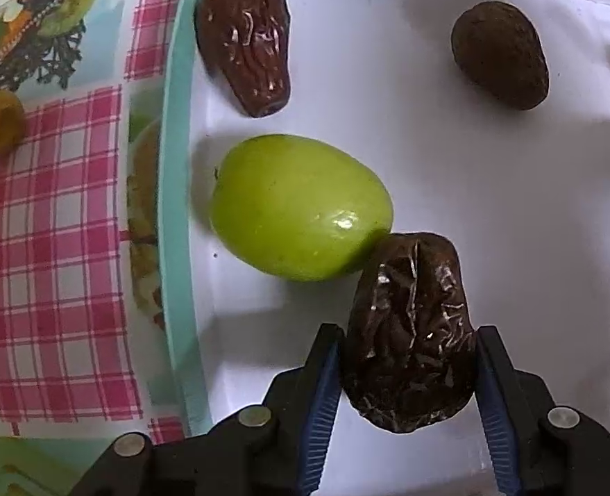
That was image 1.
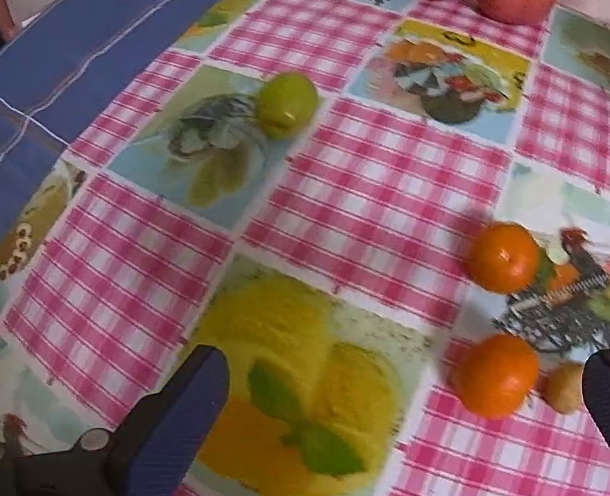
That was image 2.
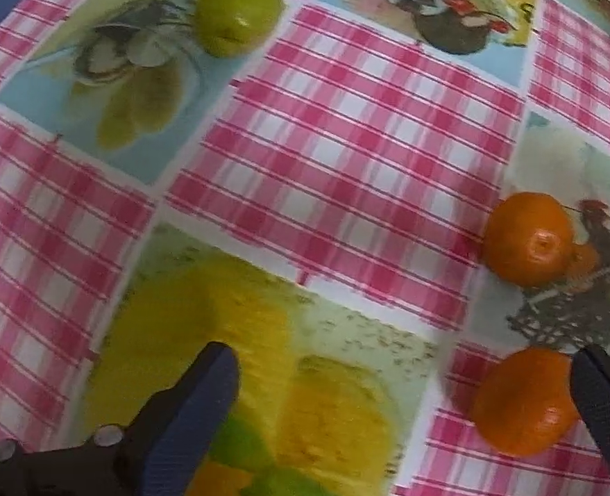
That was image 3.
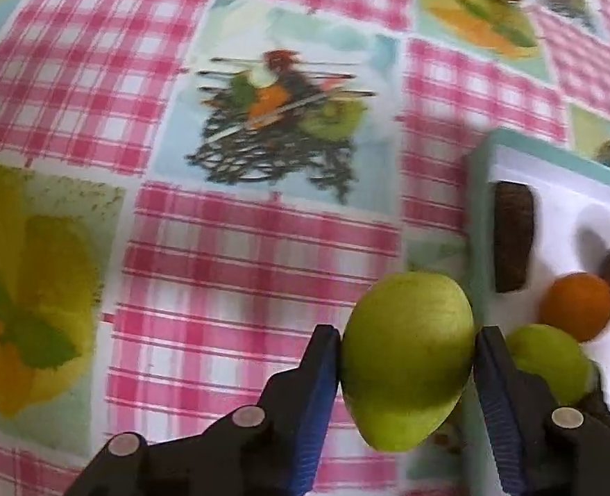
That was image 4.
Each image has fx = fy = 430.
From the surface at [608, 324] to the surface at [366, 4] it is 239 millimetres.
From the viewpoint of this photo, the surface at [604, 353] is 204 millimetres away.
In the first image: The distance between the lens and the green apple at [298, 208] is 107 millimetres.
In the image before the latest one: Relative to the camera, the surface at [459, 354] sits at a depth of 150 millimetres.
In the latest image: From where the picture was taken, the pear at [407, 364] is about 104 millimetres away.
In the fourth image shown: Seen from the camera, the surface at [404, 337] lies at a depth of 105 millimetres.
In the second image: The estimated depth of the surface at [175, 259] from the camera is 237 millimetres.
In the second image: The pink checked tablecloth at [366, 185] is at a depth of 249 millimetres.
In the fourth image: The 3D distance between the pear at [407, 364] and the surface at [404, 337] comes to 7 millimetres.
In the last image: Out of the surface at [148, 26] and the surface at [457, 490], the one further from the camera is the surface at [148, 26].
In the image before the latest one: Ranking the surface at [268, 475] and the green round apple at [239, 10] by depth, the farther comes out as the green round apple at [239, 10].
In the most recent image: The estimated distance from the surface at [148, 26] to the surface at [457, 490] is 287 millimetres.
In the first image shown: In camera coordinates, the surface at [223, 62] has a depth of 134 millimetres.
